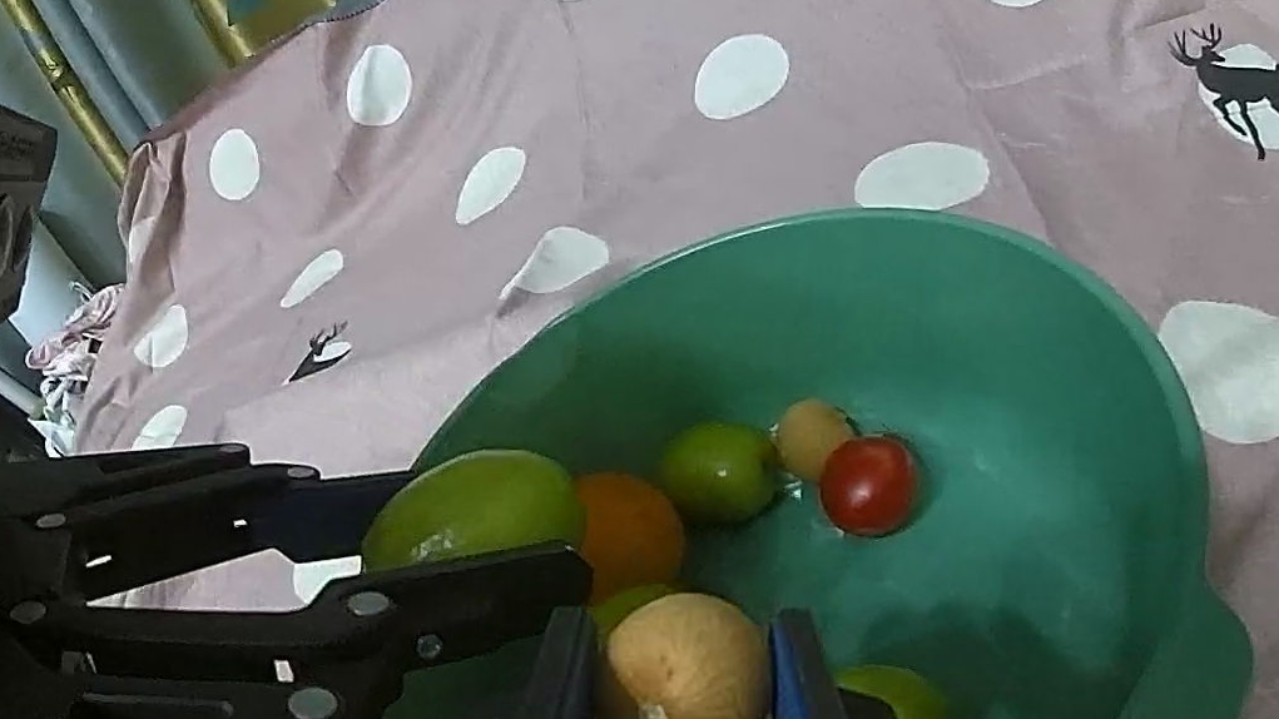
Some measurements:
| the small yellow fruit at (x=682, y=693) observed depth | 0.103 meters |
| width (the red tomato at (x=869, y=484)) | 0.029 meters |
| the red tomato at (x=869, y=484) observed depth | 0.219 meters |
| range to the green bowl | 0.189 meters |
